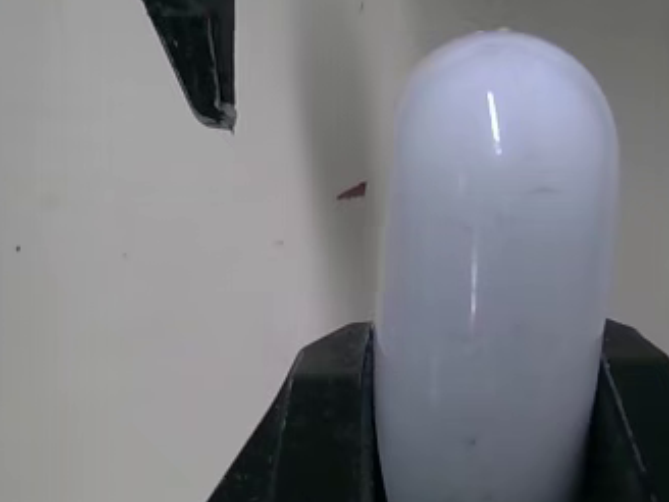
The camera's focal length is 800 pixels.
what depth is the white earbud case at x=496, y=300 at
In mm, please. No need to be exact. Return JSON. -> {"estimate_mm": 66}
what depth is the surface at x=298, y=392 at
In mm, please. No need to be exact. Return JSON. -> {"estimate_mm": 73}
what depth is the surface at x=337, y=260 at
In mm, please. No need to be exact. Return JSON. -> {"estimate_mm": 161}
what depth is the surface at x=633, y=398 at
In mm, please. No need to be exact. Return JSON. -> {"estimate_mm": 68}
